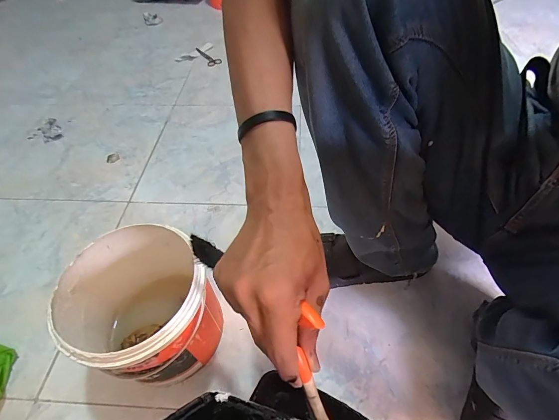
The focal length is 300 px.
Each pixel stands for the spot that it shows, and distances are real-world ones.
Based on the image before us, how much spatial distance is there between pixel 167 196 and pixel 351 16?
616 mm

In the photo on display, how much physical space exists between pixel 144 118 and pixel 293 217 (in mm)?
905

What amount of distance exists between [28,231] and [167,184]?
1.054 ft

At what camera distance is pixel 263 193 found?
0.838 feet

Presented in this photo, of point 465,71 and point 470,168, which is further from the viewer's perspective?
point 470,168

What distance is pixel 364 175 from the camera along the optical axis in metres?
0.337

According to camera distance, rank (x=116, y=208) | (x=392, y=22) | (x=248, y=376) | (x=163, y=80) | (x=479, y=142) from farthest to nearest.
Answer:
(x=163, y=80)
(x=116, y=208)
(x=248, y=376)
(x=479, y=142)
(x=392, y=22)

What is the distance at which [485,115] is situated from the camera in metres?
0.288

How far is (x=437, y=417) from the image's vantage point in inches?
17.14

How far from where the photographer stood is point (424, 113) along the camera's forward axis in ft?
0.911

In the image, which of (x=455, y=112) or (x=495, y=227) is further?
(x=495, y=227)

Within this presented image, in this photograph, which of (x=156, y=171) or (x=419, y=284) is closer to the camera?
(x=419, y=284)

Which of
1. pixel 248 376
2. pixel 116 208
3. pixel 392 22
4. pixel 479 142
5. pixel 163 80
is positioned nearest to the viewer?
pixel 392 22

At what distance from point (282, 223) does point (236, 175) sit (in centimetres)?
54.2

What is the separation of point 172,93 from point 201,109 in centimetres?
17.9

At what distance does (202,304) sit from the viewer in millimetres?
378

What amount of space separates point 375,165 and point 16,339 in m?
0.660

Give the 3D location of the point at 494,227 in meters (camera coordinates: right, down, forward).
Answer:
(0.258, 0.021, 0.364)

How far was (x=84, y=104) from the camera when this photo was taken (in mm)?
1067

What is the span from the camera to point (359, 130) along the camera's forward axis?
0.959 feet

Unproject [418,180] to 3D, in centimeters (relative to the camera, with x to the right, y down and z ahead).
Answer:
(16.3, -3.4, 35.6)

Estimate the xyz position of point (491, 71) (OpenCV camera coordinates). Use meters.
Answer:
(0.190, -0.124, 0.271)

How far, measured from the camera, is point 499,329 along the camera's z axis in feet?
1.009
